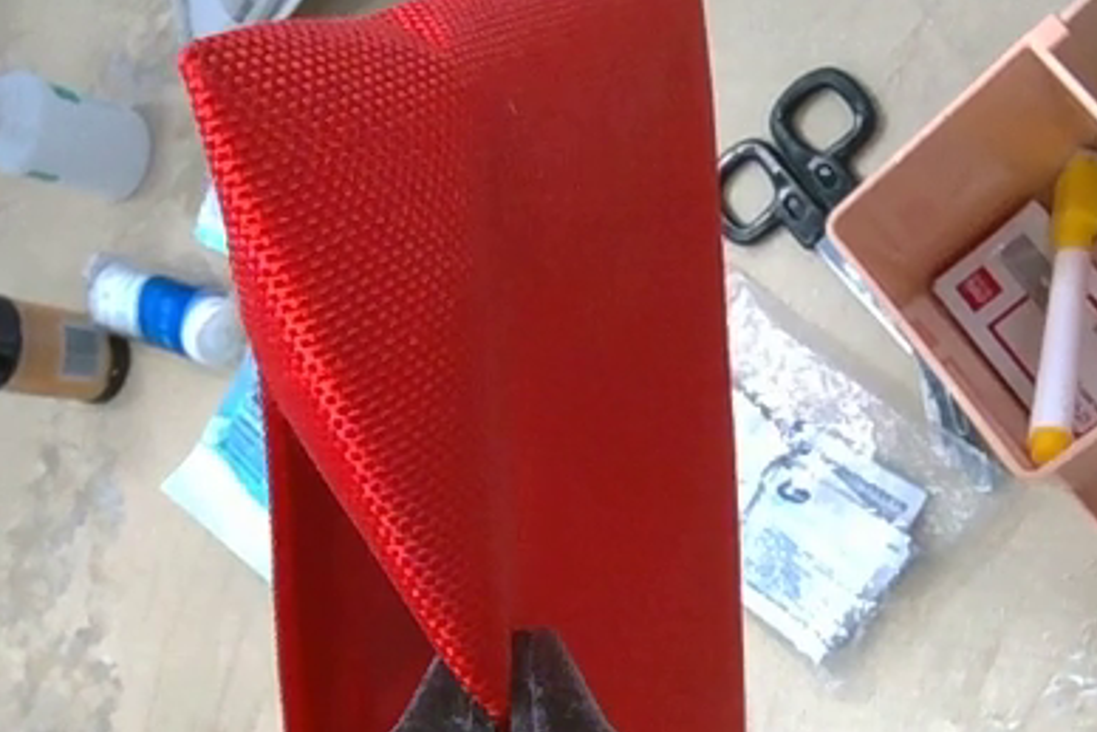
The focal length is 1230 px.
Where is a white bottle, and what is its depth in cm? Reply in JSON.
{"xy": [57, 137], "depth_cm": 55.4}
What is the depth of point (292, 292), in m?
0.101
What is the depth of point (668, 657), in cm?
16.5
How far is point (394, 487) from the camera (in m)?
0.107
